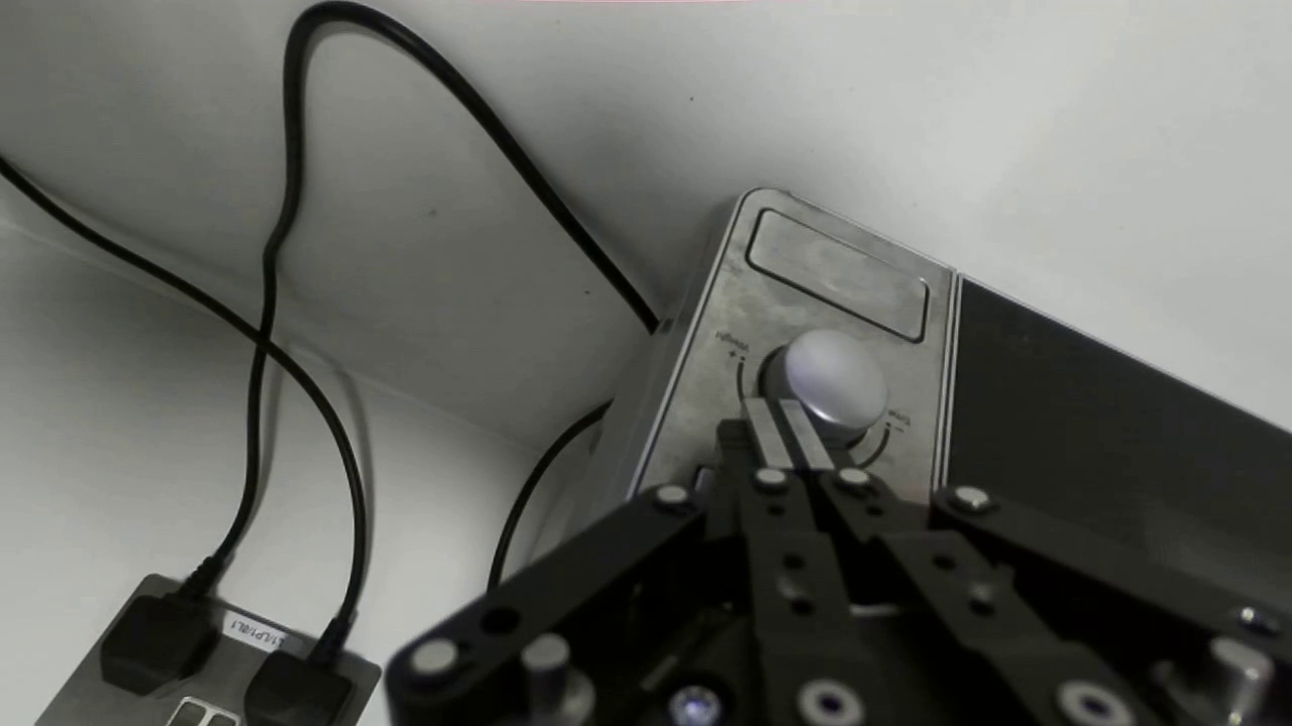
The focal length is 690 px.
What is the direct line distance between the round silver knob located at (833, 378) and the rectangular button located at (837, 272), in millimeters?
50 millimeters
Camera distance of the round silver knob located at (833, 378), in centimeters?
18.0 centimeters
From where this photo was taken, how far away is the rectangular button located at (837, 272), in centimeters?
21.6 centimeters
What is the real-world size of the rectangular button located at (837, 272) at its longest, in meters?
0.060 meters
